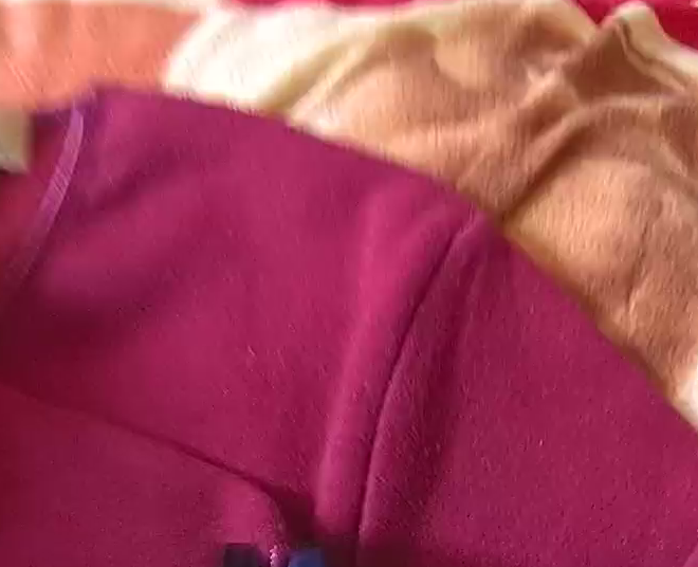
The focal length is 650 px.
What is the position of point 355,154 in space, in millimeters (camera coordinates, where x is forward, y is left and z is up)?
(164, -2, 33)

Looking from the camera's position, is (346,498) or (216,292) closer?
(346,498)

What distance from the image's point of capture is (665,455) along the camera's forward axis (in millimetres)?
136

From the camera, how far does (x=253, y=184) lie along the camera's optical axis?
0.16m

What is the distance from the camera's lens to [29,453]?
5.10 inches

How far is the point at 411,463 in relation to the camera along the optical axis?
0.430ft

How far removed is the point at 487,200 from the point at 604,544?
87 mm

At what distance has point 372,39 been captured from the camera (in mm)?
199

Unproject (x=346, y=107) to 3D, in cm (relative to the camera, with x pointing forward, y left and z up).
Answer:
(18.5, 0.0, 5.1)

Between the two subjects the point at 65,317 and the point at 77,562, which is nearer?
the point at 77,562

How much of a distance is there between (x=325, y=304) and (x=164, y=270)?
0.04 metres

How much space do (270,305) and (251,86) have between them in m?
0.07

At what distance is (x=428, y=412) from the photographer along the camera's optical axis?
13.6 centimetres

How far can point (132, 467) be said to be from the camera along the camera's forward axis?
132 mm

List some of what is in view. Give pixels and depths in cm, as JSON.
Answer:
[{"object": "maroon garment", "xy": [61, 343], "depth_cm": 14.9}]

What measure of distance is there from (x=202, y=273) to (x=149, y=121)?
1.95 inches

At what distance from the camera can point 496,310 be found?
14.5cm

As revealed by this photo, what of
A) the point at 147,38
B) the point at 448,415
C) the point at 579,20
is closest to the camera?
the point at 448,415
